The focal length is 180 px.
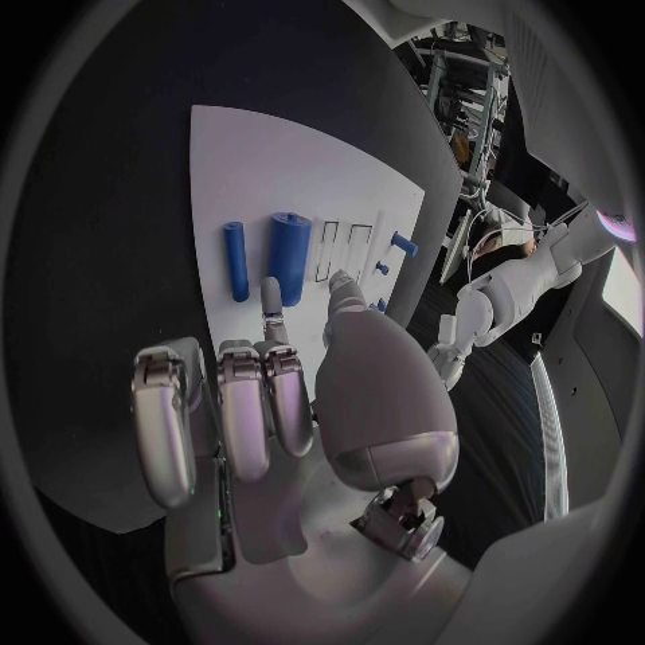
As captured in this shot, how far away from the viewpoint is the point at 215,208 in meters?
0.10

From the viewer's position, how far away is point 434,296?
1.97 metres

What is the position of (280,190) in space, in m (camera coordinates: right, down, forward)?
(-0.031, -0.087, 0.132)

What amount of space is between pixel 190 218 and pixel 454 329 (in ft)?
1.39

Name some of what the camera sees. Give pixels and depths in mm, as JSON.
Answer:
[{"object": "thick cylinder", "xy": [289, 249], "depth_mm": 132}]

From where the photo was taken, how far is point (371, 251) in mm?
259

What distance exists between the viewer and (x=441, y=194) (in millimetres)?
380

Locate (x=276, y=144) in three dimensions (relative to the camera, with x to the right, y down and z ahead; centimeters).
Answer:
(-3.1, -10.8, 11.0)

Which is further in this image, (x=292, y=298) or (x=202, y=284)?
(x=292, y=298)

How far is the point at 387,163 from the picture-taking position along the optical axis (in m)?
0.20

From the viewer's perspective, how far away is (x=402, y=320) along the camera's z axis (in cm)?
66.3

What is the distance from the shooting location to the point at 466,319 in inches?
11.12

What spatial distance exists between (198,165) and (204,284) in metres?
0.07

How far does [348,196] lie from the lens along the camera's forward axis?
182mm

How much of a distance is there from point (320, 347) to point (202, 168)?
0.773 feet

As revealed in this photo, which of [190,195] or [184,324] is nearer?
[190,195]

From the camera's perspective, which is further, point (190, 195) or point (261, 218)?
point (261, 218)

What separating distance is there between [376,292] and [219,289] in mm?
285
